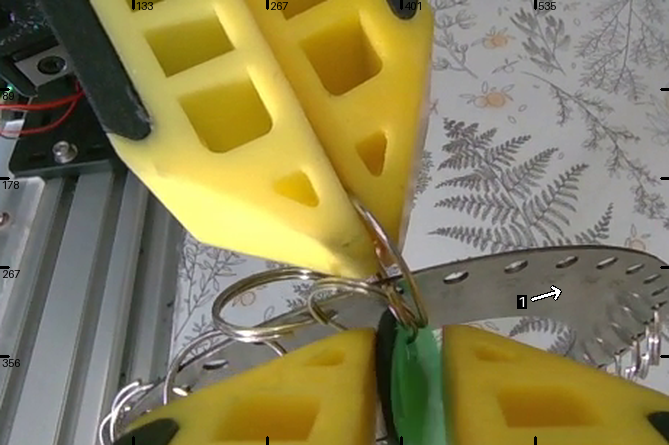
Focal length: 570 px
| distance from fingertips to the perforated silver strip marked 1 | 4.9 centimetres |
